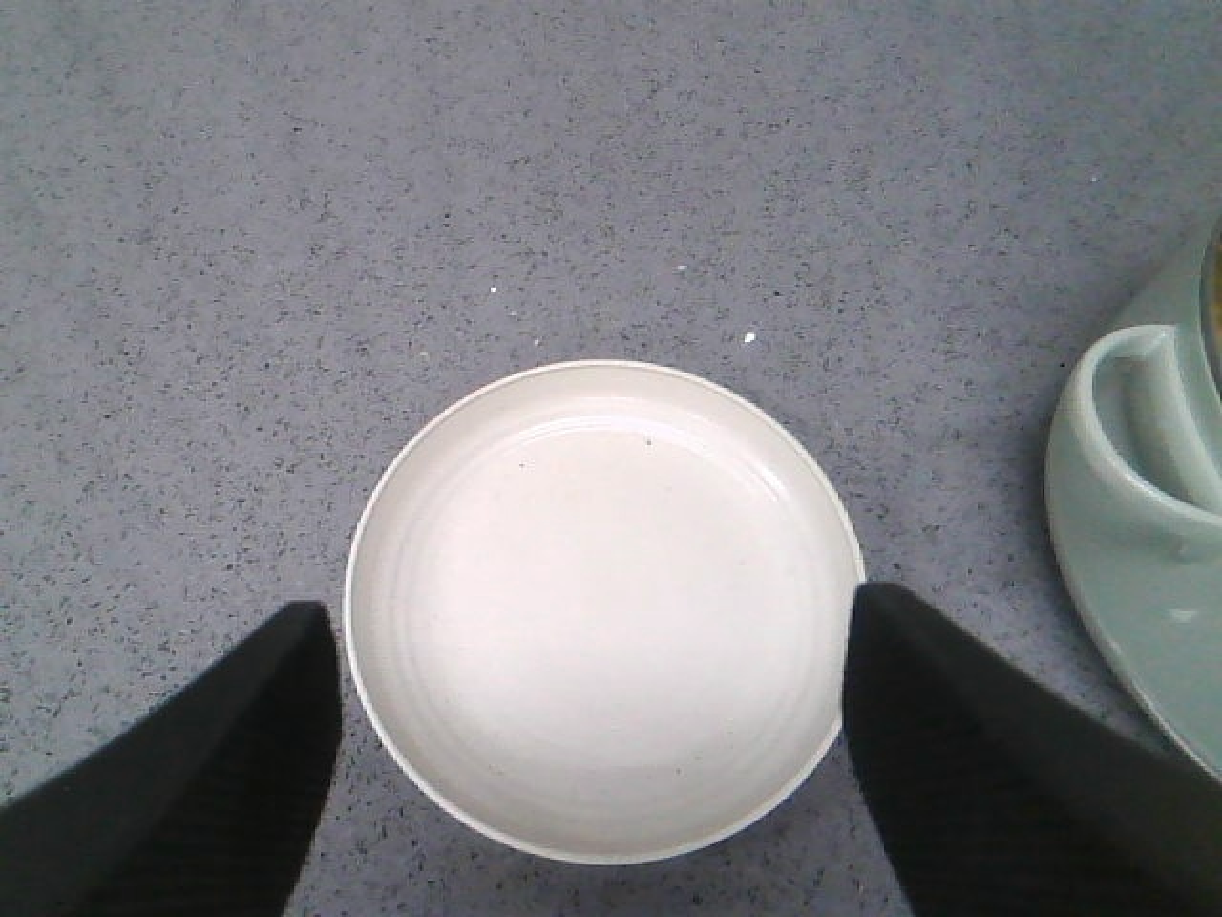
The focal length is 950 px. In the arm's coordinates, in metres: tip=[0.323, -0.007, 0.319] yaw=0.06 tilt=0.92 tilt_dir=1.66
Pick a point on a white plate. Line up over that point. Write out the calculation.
White plate: pixel (604, 564)
Going straight down, the gripper lands at: (591, 857)
Gap right in the image ≈ 0.005 m
Gap up in the image ≈ 0.108 m
Image right, in the arm's axes = (cos(yaw), sin(yaw)) = (cos(0.06), sin(0.06)) = (0.998, 0.060)
Image up, in the arm's axes = (-sin(yaw), cos(yaw)) = (-0.060, 0.998)
Move = gap right × image right + gap up × image up = 0.005 × (0.998, 0.060) + 0.108 × (-0.060, 0.998) = (-0.001, 0.108) m
Goal = tip + move = (0.323, -0.007) + (-0.001, 0.108) = (0.322, 0.101) m
Distance to move = √((-0.001)² + 0.108²) = 0.108 m
Lined up before moving (within 0.02 m)? 0.108 ≥ 0.02, so no
